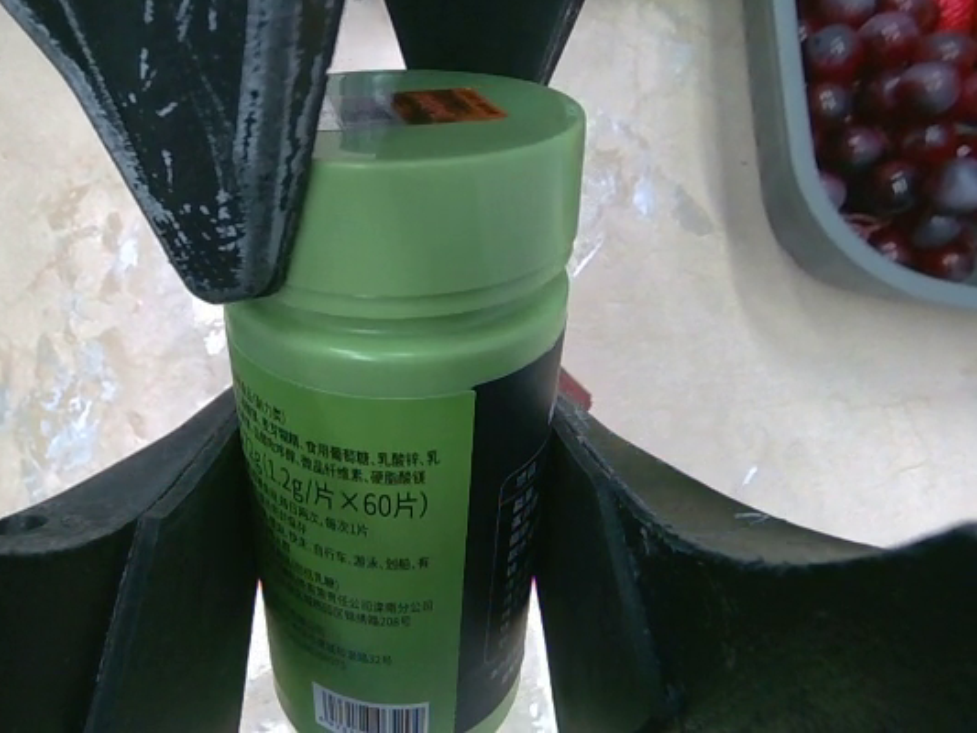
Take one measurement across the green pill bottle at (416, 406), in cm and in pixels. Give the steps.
Real size ≈ 4.4 cm
Edges: (234, 385), (549, 422)
Apparent size = √((549 - 234)² + (422 - 385)²) = 317 px
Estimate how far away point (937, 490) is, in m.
0.299
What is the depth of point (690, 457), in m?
0.305
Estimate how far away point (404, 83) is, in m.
0.103
